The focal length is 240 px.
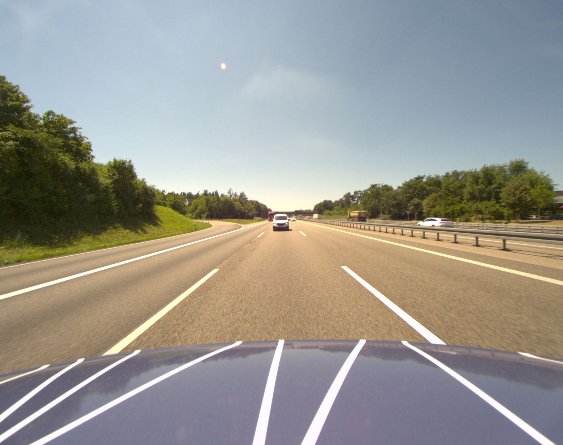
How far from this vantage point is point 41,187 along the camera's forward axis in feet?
51.6

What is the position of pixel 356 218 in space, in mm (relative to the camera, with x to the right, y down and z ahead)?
(20909, -1134, 66910)

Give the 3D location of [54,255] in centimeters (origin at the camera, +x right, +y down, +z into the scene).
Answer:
(-1044, 153, 1107)

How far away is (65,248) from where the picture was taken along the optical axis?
1399 cm

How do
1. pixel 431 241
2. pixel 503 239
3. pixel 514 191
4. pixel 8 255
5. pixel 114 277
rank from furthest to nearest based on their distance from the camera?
pixel 514 191 > pixel 431 241 > pixel 8 255 > pixel 503 239 > pixel 114 277

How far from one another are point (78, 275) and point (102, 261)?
2.81 m

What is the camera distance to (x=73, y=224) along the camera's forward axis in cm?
1746

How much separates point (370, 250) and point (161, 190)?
76.2m

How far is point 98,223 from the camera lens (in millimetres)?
19724

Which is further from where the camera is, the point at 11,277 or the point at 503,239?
the point at 503,239

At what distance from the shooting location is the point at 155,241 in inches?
703

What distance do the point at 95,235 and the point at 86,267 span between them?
11396 mm

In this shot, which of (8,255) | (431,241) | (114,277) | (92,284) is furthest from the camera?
(431,241)

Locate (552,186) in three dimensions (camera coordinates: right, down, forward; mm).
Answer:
(80661, -10614, 71019)

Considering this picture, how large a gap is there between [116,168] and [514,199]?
208 ft

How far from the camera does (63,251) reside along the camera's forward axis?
535 inches

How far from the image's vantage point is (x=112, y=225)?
21.0m

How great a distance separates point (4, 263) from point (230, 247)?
8.74 m

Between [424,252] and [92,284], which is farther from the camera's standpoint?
[424,252]

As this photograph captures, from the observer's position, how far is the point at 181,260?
9.60 metres

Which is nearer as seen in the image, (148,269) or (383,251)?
(148,269)

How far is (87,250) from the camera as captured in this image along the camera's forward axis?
1296 cm

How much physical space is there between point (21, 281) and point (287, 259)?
792 cm
